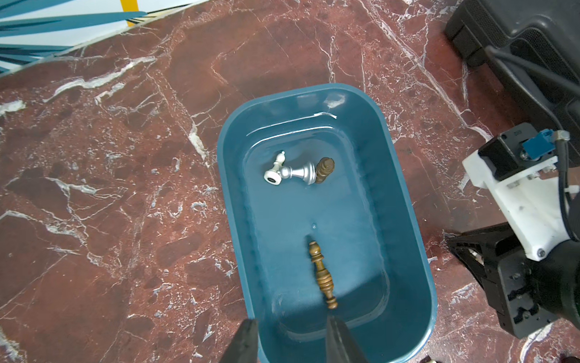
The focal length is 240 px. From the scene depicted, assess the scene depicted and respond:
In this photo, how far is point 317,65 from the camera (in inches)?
12.59

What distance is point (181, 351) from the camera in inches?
9.70

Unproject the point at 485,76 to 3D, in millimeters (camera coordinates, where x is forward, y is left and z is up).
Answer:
(337, -271, 135)

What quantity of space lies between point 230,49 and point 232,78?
0.038m

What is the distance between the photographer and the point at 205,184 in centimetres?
28.0

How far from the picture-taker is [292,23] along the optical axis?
12.91 inches

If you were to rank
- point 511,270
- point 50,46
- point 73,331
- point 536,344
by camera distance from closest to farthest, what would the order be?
point 511,270, point 73,331, point 536,344, point 50,46

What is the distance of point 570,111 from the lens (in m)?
0.268

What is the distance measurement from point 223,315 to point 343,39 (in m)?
0.352

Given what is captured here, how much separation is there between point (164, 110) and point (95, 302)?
20.8 centimetres

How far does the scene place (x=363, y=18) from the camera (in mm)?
338

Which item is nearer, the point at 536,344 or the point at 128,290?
the point at 128,290

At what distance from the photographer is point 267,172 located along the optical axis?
271 mm

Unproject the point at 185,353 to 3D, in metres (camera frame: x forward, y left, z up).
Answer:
(0.246, 0.109, -0.168)

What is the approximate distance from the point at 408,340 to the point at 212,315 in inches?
7.64

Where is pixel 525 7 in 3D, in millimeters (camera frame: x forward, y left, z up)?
(280, -267, 185)

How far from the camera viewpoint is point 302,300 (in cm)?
26.1

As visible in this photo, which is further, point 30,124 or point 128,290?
point 30,124

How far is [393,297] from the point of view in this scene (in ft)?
0.855

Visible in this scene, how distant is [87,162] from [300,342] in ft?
0.981

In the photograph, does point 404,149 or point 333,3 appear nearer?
point 404,149

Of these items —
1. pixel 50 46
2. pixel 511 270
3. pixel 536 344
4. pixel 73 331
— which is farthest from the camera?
pixel 50 46

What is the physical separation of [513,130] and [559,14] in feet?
0.704
